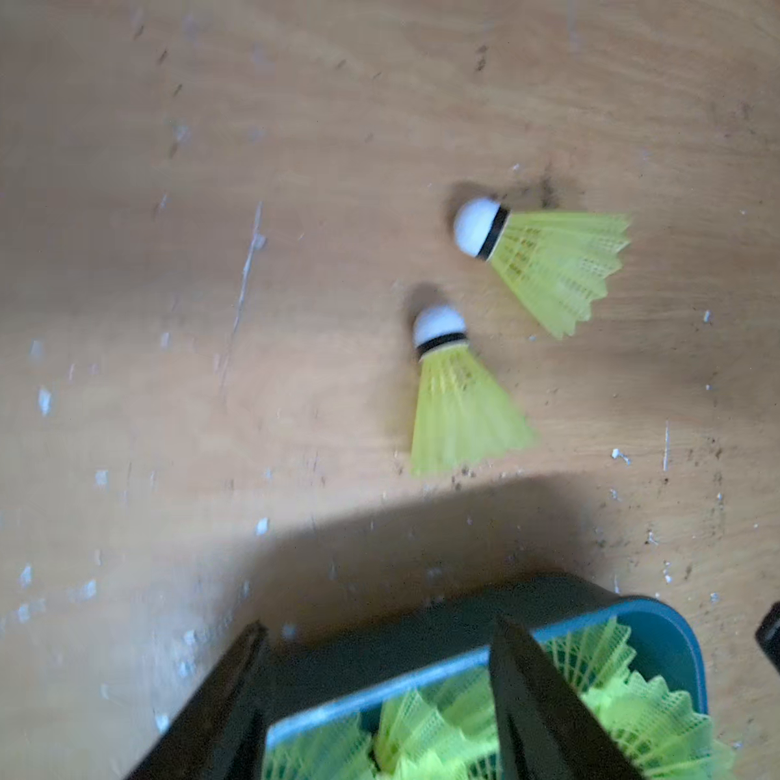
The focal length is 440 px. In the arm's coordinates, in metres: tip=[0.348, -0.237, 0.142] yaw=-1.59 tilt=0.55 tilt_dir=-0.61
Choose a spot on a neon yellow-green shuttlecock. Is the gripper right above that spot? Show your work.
Neon yellow-green shuttlecock: at (326, 754)
Going straight down, the gripper lands at: (283, 495)
Offset right in the picture ≈ 0.014 m
Offset up in the picture ≈ -0.107 m
Picture right, in the arm's axes = (cos(yaw), sin(yaw)) = (cos(-1.59), sin(-1.59)) = (-0.019, -1.000)
Picture up, in the arm's axes = (-sin(yaw), cos(yaw)) = (1.000, -0.019)
Move = offset right × picture right + offset up × picture up = 0.014 × (-0.019, -1.000) + (-0.107) × (1.000, -0.019) = (-0.107, -0.012) m
Target = tip + move = (0.348, -0.237) + (-0.107, -0.012) = (0.241, -0.249) m
Length of the move = √((-0.107)² + (-0.012)²) = 0.108 m
Lined up (within 0.02 m)? 0.108 ≥ 0.02, so no
